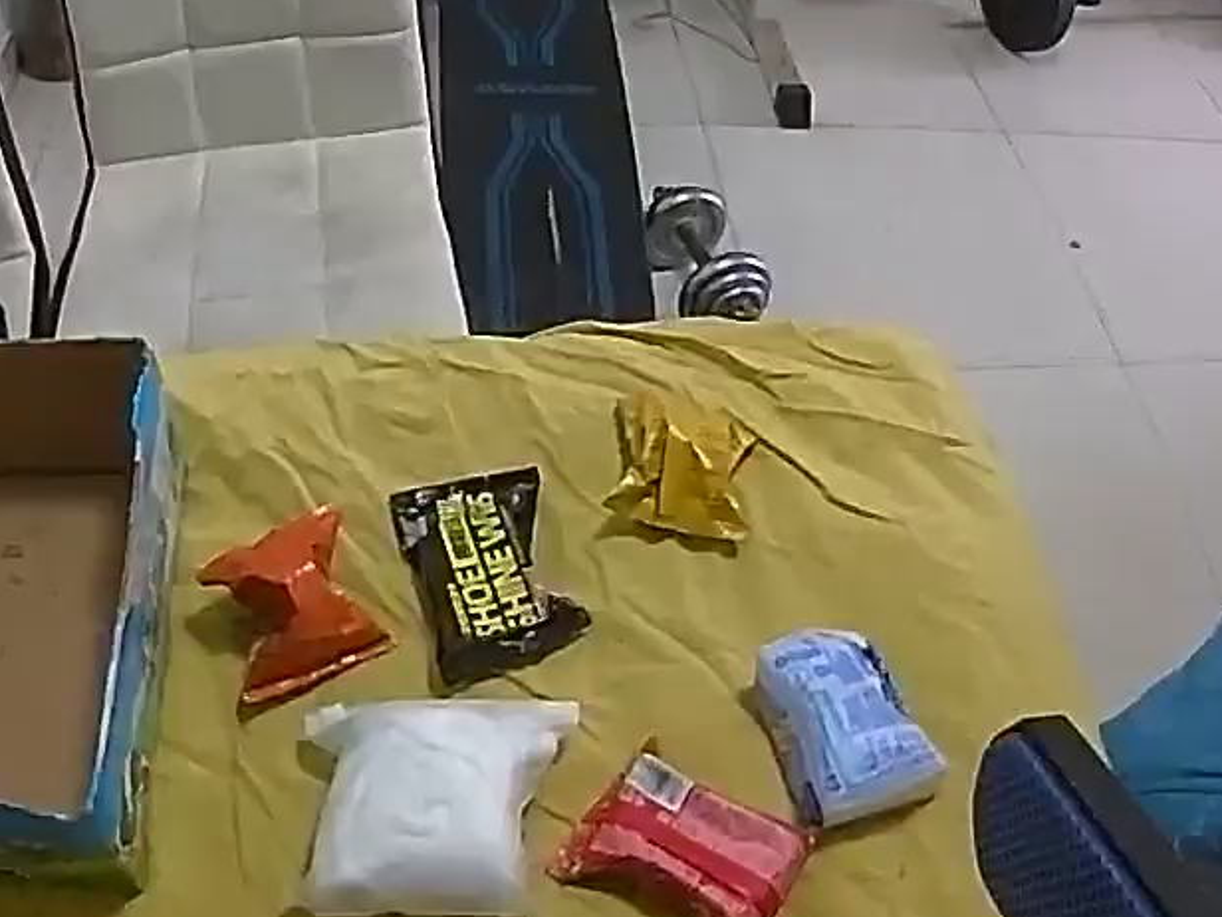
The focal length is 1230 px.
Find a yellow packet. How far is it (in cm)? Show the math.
Position in the image: (679, 477)
Endpoints: (619, 463), (739, 480)
Apparent size = √((739 − 619)² + (480 − 463)²) = 121 px
Actual size ≈ 6.7 cm
Distance = focal length × actual size / apparent size = 1230 × 6.7 / 121 = 68.1 cm
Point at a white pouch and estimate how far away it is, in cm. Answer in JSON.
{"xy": [427, 808], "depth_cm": 51.9}
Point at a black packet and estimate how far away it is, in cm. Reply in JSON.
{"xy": [490, 600], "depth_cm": 63.2}
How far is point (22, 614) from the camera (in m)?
0.629
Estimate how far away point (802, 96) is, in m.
2.099
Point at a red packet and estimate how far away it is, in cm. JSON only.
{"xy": [685, 858], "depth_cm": 51.7}
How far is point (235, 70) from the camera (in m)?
1.348
